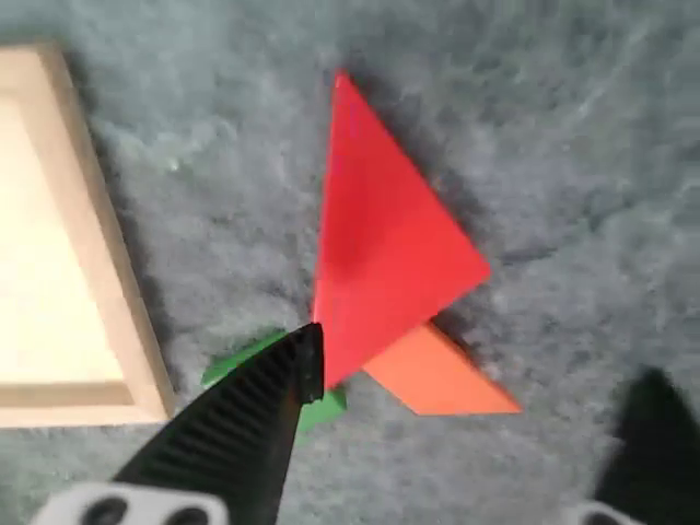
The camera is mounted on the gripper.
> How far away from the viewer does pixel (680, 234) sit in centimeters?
13.6cm
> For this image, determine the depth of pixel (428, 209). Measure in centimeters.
13.0cm
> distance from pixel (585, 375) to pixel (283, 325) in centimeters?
10.2cm
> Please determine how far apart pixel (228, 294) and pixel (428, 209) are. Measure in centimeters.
6.7cm
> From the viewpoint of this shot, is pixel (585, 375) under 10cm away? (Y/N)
N
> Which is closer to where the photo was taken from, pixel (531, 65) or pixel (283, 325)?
pixel (531, 65)
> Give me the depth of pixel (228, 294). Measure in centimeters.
15.2cm
